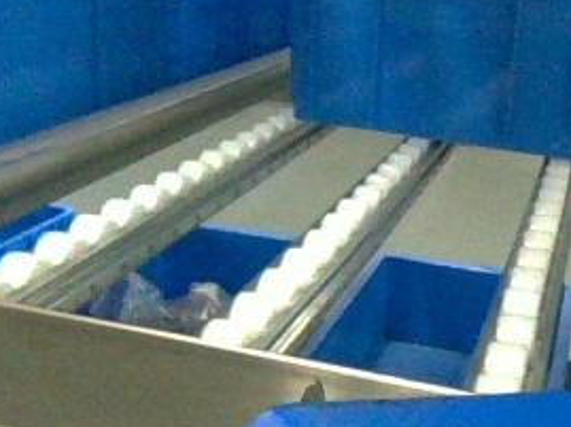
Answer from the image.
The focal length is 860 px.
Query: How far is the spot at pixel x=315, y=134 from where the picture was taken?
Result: The depth is 966 mm.
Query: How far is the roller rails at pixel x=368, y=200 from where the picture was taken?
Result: The depth is 682 mm.
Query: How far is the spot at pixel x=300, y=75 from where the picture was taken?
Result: The depth is 887 mm.
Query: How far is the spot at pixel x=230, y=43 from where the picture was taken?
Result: The depth is 1060 mm.
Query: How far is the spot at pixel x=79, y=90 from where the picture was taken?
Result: The depth is 812 mm.
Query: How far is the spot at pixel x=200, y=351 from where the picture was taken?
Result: The depth is 406 mm.
